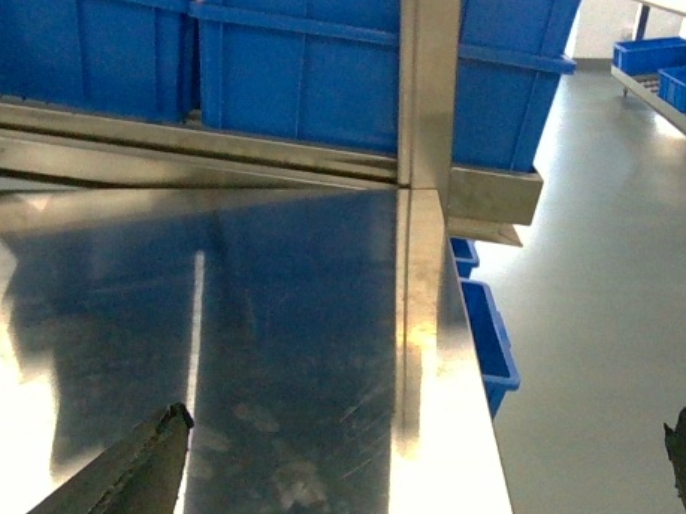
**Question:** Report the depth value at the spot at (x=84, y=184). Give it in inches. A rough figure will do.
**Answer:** Roughly 31 in from the viewpoint.

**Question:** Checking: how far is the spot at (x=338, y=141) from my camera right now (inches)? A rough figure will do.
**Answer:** Estimated at 32 in.

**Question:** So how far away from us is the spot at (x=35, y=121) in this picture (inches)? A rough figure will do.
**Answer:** It's roughly 31 in from the lens.

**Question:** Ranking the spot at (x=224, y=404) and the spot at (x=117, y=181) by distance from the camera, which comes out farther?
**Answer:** The spot at (x=117, y=181) lies farther out.

